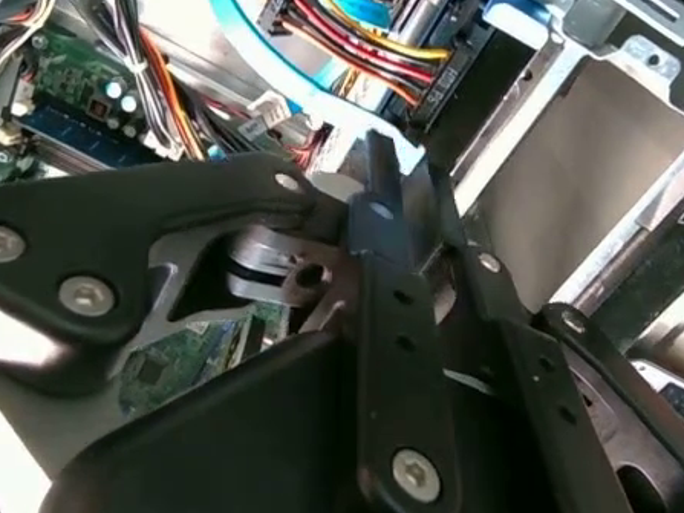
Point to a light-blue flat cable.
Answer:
(227,6)

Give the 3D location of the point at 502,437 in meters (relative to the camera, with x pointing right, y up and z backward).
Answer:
(0.023, -0.025, -0.086)

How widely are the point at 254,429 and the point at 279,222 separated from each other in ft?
0.147

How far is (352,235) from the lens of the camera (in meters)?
0.108

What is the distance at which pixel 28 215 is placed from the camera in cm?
7.8

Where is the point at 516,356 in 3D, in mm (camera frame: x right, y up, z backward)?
(27, -15, -94)

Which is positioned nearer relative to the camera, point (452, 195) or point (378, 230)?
point (378, 230)

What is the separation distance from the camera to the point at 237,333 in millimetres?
353

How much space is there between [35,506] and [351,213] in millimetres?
69

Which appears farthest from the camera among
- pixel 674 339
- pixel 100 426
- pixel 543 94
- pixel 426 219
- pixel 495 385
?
pixel 674 339

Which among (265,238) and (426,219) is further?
(426,219)

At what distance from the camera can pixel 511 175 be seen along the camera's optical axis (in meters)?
0.313

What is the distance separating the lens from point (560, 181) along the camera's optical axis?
25.9cm

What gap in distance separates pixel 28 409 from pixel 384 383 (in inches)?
1.61

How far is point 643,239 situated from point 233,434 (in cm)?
13.9

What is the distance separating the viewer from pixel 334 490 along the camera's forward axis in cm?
6.9

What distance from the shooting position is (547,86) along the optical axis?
16.2 centimetres

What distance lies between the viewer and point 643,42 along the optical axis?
149 mm
